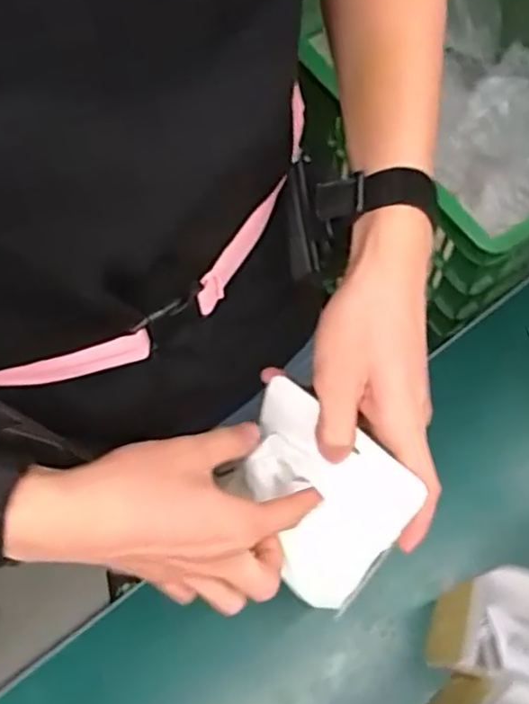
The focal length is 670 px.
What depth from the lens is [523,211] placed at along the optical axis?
1.045 metres

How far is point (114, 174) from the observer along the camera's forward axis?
0.986 feet

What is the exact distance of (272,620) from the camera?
0.643 metres

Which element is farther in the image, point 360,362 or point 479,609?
point 479,609

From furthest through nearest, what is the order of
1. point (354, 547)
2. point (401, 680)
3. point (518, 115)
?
point (518, 115), point (401, 680), point (354, 547)

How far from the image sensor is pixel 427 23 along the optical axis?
40.4 cm

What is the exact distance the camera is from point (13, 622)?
1559 millimetres

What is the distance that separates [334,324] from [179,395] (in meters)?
0.135

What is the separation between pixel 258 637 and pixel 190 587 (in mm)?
276

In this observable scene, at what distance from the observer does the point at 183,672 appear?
639 millimetres

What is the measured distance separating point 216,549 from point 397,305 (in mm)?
171

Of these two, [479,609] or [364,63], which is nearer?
[364,63]

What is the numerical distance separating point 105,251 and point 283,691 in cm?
47.3

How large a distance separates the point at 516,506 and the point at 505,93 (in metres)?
0.684

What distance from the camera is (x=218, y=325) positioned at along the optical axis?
1.572ft

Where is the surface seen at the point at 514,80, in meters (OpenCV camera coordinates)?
(0.379, -0.402, 1.069)

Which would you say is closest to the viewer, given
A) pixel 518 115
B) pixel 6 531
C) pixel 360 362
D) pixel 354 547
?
pixel 6 531

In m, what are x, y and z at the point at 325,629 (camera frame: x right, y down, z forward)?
(0.059, 0.274, 0.626)

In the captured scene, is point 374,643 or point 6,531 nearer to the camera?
point 6,531

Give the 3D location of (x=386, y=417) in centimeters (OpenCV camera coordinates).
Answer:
(6.8, 3.8, 37.1)

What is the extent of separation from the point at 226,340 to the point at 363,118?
0.549ft

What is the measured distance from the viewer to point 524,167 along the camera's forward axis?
106.0 cm

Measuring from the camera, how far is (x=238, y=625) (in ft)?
2.135
